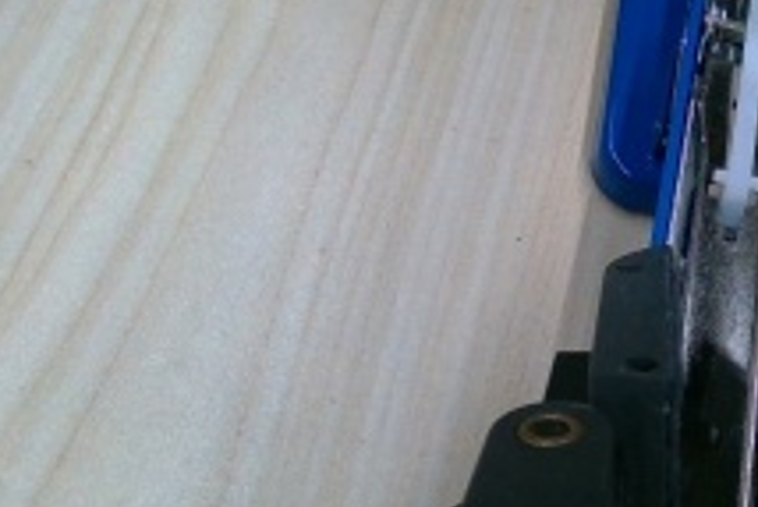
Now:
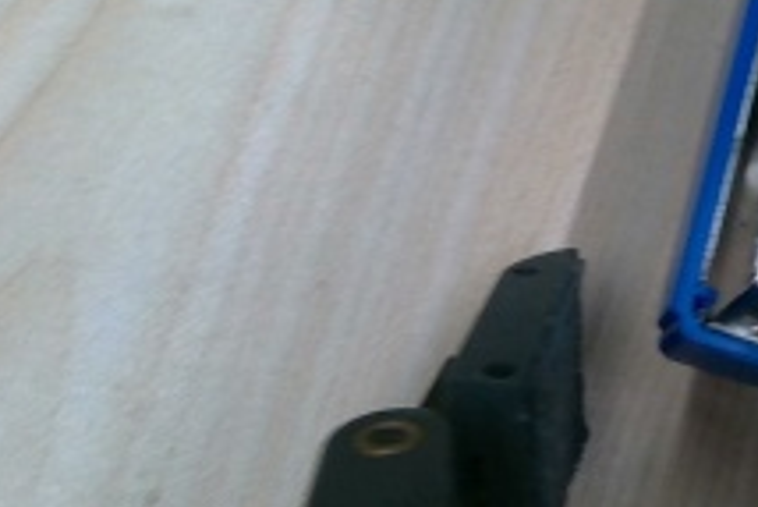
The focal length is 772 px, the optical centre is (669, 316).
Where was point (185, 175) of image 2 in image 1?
out of view
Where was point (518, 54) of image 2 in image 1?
[463, 353]
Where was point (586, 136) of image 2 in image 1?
hidden
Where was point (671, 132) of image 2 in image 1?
hidden
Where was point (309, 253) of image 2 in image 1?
out of view
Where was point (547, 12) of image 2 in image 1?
[485, 308]
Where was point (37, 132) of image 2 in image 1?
[60, 494]
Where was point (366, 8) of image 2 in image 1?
[329, 333]
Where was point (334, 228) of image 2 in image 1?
out of view
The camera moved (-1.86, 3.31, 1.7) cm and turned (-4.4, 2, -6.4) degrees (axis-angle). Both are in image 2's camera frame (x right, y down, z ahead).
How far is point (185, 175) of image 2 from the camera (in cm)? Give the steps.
In image 1: out of view, so can't triangulate
Depth by eye ≈ 10.7 cm
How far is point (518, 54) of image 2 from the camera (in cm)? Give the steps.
In image 1: (463, 353)
Lens distortion: small
Without the rotation = (463, 353) rotated by (4.4, -2, 6.4) degrees = (434, 269)
Shift in y = 269 − 54 = 215 px
Pixels from centre = 269 − 316 = -47 px
Depth = (focal length × move down − pixels from centre × move ahead) ÷ shift = (772 × 3.31 − (-47) × 1.7) ÷ 215 = (2555.32 − (-79.9)) ÷ 215 = 2635.22 ÷ 215 = 12.3 cm
